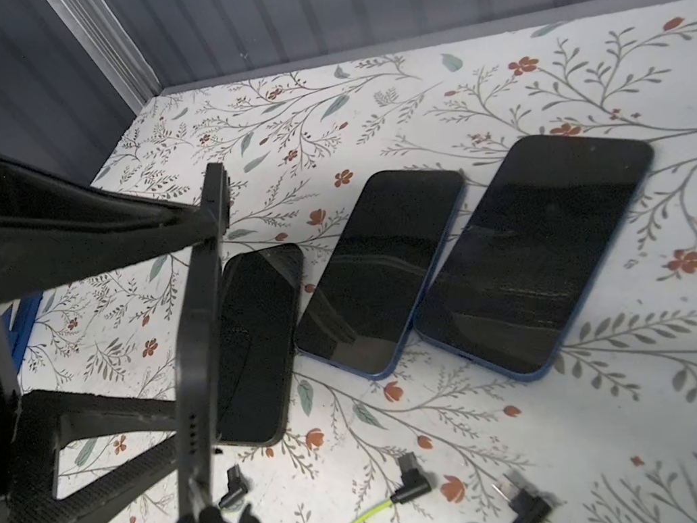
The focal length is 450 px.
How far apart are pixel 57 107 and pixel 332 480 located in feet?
2.02

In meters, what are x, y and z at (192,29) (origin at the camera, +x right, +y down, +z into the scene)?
(-0.208, -0.289, 0.587)

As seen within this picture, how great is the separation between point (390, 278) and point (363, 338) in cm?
4.3

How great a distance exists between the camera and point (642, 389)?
0.805ft

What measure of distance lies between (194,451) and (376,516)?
0.594 ft

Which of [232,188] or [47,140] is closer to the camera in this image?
[232,188]

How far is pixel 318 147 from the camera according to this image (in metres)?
0.43

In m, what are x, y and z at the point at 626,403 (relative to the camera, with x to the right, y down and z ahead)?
(0.119, 0.061, 0.244)

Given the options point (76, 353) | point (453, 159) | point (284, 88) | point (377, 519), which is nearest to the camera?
point (377, 519)

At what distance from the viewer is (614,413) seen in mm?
243

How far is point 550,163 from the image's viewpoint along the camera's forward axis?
323 mm

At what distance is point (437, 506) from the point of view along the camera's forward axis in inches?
9.36

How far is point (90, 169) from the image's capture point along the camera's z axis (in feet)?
2.09

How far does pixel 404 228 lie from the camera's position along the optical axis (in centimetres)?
33.2

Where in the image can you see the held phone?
(195, 381)

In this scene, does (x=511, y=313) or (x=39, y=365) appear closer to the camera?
(x=511, y=313)

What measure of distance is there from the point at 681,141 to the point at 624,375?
138 millimetres

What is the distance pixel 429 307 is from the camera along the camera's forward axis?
29.3 cm
